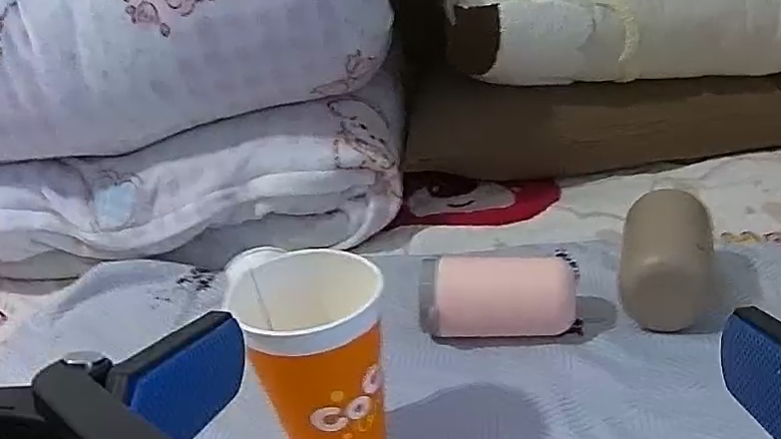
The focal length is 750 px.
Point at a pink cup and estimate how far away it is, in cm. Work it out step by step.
Location: (502, 297)
Edge pixels: (419, 299), (577, 297)
Size in pixels = √((577 - 419)² + (299 - 297)²) = 158 px
Physical size ≈ 11.7 cm
Depth = focal length · physical size / size in pixels = 750 · 11.7 / 158 = 55.5 cm
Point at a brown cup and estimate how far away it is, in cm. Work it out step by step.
Location: (664, 260)
Edge pixels: (620, 264), (715, 258)
Size in pixels = √((715 - 620)² + (264 - 258)²) = 95 px
Physical size ≈ 7.3 cm
Depth = focal length · physical size / size in pixels = 750 · 7.3 / 95 = 57.6 cm
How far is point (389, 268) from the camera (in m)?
0.663
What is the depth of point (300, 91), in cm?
68.5
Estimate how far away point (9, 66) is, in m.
0.596
